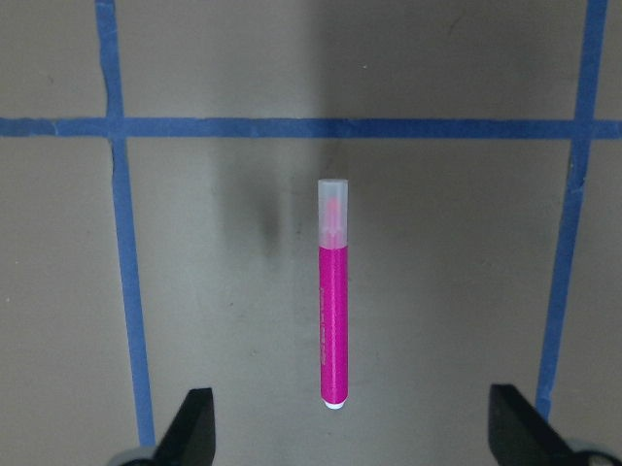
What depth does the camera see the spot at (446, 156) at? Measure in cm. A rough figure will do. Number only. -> 24
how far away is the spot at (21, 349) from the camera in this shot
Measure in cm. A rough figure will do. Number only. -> 27
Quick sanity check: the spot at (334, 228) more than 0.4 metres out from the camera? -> no
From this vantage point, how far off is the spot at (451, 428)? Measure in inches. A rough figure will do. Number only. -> 11
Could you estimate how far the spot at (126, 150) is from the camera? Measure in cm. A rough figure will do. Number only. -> 24
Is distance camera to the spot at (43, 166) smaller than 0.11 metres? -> no
